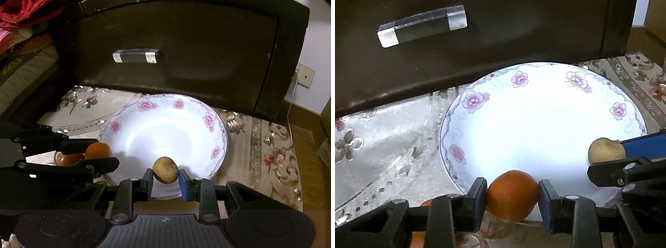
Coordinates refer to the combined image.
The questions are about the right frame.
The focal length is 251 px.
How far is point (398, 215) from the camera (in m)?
0.084
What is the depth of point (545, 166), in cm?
21.3
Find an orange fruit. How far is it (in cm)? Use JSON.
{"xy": [512, 195], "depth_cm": 13.4}
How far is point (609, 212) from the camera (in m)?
0.096
